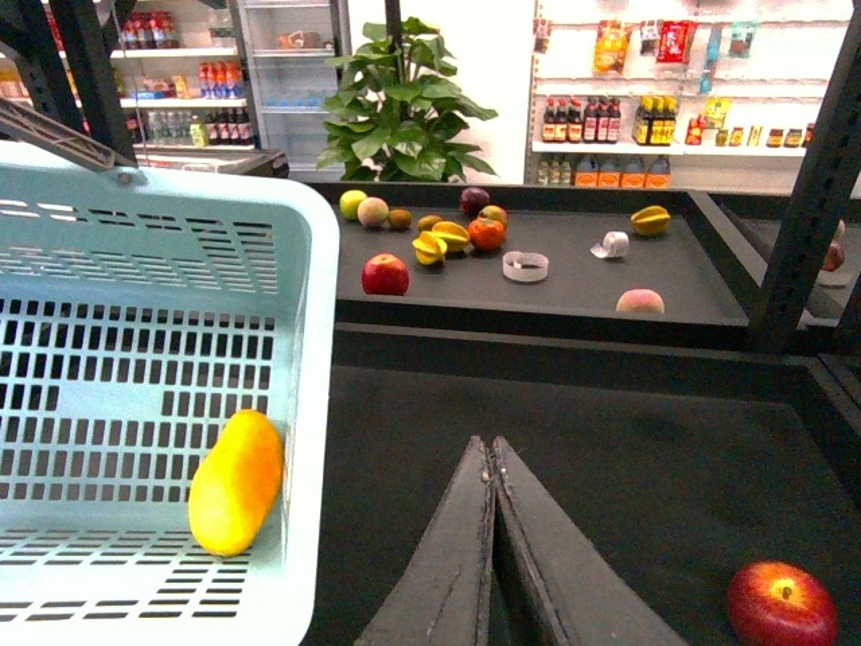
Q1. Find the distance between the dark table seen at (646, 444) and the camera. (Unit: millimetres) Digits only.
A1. 707

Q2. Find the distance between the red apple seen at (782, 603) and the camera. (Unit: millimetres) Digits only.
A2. 453

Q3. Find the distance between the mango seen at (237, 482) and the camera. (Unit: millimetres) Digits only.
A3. 397

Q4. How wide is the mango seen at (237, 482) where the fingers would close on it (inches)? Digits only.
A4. 2.5

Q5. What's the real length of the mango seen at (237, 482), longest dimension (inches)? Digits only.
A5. 4.2

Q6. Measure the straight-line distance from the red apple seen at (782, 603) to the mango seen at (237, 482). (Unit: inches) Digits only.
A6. 18.2

